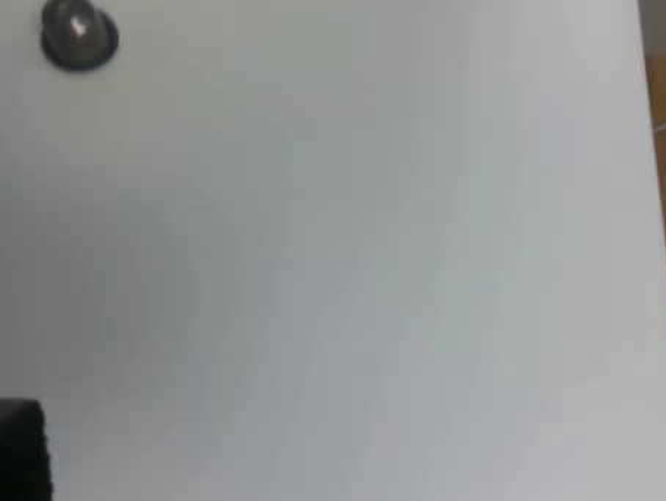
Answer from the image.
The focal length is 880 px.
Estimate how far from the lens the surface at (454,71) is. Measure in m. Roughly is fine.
Roughly 0.43 m from the viewpoint.
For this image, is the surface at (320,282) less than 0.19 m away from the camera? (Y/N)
N
